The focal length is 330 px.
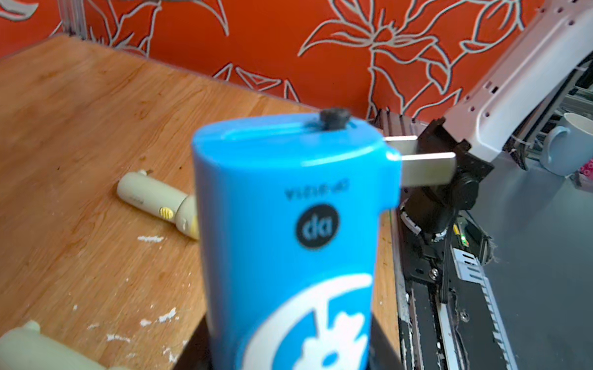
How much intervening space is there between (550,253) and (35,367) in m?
0.638

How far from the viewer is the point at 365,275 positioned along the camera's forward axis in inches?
2.58

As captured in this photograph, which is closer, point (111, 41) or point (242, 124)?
point (242, 124)

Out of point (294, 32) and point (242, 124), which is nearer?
point (242, 124)

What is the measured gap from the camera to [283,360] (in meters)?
0.064

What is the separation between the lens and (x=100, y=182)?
0.428 meters

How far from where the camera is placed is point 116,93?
56.7 cm

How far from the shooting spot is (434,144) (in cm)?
41.2

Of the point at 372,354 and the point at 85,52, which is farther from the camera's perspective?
the point at 85,52

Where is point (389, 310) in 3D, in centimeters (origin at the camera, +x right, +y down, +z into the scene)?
(10.4, 12.9, 39.7)

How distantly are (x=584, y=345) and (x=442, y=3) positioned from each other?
53.0cm

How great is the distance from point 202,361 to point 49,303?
0.326 m

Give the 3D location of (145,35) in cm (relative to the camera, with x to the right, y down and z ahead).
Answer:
(-35.6, -33.2, 73.4)

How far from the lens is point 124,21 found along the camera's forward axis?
0.722 m

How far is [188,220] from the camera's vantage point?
1.238 feet

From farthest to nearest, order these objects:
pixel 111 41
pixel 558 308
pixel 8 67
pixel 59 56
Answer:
pixel 111 41 > pixel 59 56 > pixel 8 67 > pixel 558 308

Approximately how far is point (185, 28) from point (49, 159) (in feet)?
1.362

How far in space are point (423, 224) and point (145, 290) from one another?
354mm

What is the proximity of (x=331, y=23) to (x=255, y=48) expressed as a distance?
0.577 feet

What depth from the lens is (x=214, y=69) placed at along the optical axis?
0.758 meters

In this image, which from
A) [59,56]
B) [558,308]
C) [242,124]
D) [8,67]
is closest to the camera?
[242,124]

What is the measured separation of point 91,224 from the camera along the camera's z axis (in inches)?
15.17

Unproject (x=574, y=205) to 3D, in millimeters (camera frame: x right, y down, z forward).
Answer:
(514, 32, 634)
